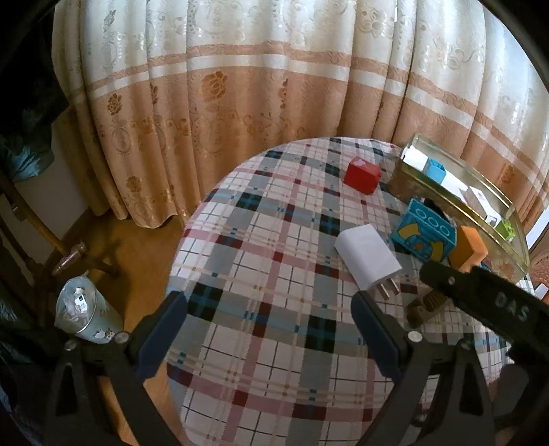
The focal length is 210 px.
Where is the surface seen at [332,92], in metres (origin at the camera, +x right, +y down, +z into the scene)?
(0.138, -0.306, 0.361)

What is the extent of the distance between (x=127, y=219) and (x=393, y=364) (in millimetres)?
1230

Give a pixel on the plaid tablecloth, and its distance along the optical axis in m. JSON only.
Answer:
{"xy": [275, 274], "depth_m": 0.156}

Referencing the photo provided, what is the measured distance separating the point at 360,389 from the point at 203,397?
0.098m

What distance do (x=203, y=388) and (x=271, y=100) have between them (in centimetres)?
48.4

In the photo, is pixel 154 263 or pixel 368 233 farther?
pixel 154 263

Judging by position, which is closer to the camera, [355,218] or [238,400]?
[238,400]

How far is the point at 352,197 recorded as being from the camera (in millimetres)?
236

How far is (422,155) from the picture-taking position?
32.0 centimetres

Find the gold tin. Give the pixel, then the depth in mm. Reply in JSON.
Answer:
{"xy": [405, 178], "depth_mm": 223}

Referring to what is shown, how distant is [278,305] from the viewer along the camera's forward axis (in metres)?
0.139

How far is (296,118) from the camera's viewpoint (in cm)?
49.4

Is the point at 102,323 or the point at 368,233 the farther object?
the point at 102,323

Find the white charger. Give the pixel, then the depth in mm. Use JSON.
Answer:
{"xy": [367, 261], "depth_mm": 151}

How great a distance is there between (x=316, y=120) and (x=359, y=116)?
104 millimetres

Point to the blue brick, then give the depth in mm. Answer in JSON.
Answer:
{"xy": [425, 233], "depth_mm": 158}

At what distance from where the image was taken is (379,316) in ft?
0.258

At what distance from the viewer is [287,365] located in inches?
4.34

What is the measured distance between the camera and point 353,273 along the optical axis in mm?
160

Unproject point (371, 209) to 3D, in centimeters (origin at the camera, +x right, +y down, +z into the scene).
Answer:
(12.1, -3.0, 22.4)

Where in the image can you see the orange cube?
(468, 247)

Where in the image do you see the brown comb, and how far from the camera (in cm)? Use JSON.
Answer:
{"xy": [425, 309], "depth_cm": 12.7}

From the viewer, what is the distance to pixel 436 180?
0.776 ft
